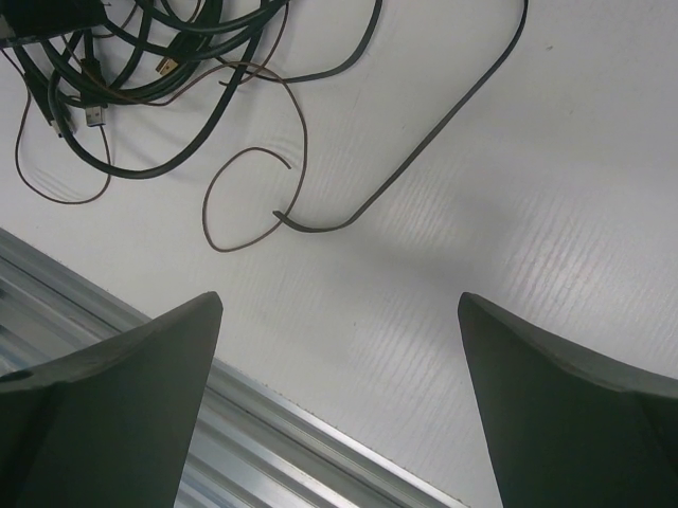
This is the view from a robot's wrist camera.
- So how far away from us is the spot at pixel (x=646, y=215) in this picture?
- 21.6 cm or so.
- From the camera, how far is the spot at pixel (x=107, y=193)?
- Roughly 31.2 cm.
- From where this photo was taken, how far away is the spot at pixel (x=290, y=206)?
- Approximately 26.9 cm.
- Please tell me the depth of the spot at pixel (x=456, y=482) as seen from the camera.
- 25.7 cm.
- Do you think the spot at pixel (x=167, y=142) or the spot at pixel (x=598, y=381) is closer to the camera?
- Closer: the spot at pixel (x=598, y=381)
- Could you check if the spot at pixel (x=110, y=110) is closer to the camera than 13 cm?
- No.
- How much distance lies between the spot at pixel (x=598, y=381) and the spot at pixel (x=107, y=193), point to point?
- approx 33.4 cm
